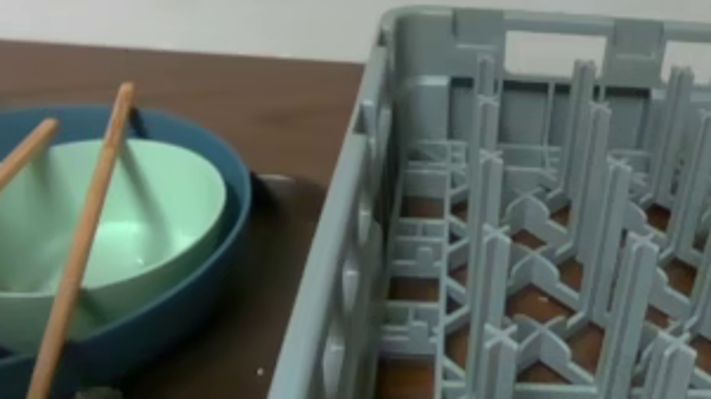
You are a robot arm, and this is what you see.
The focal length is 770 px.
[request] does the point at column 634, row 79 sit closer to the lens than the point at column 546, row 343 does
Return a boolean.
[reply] False
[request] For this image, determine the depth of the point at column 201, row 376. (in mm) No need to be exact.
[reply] 340 mm.
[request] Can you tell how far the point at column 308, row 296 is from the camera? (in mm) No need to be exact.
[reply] 226 mm.
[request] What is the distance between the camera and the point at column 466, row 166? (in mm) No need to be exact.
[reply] 447 mm.
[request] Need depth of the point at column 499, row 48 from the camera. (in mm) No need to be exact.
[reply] 439 mm.
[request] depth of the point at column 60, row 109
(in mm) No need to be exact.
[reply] 430 mm.
